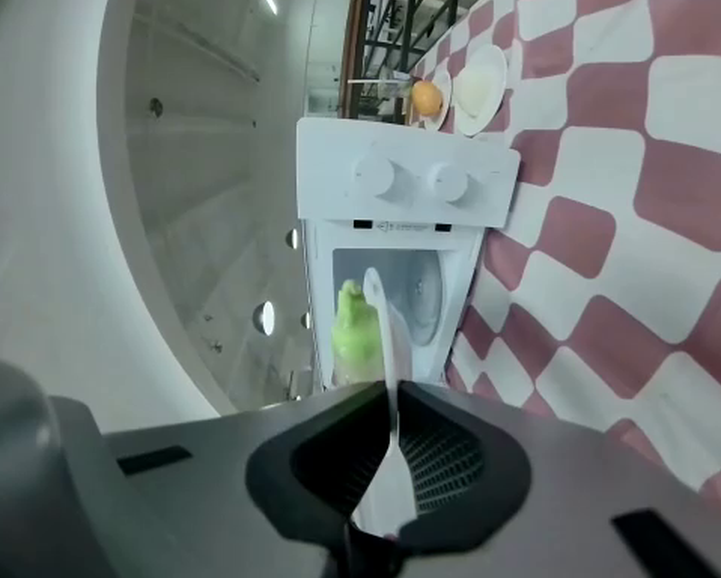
* **pixel [288, 228] or pixel [429, 368] farther away:** pixel [288, 228]
* **pixel [206, 252] observed depth:** 3.070 m
* **measured depth of pixel [253, 161]:** 4.162 m
* **depth to pixel [560, 136]:** 0.144 m
* **sensor-to-pixel [431, 300] distance:** 0.402 m
